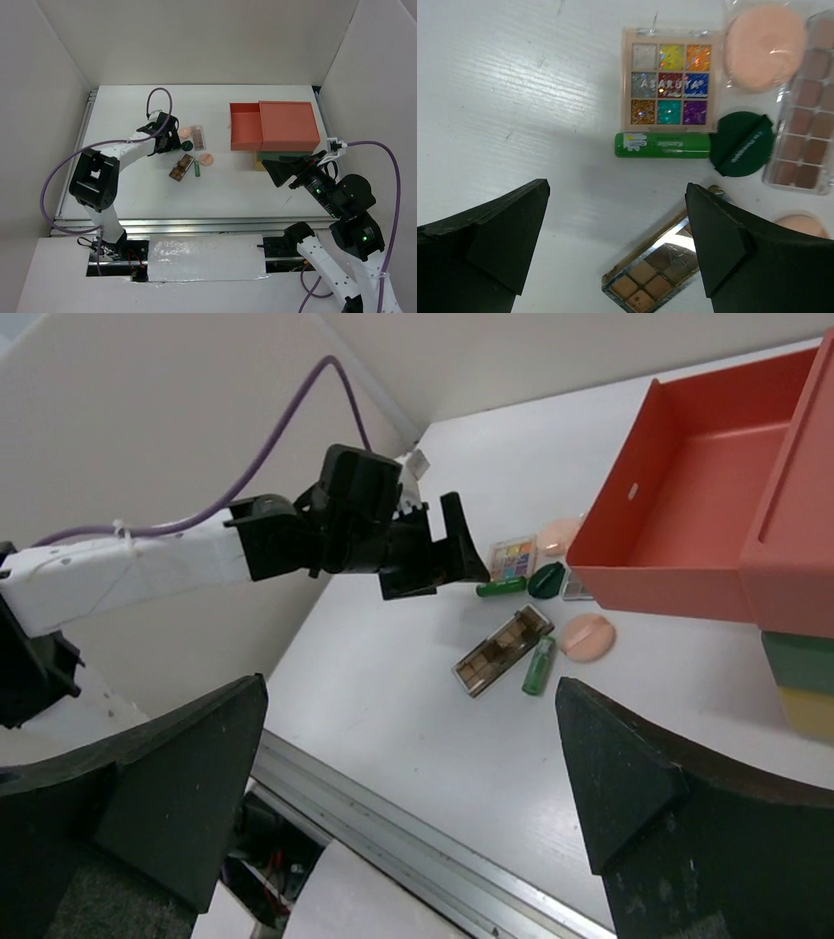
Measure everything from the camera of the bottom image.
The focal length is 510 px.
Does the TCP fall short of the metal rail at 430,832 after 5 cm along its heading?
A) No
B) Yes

B

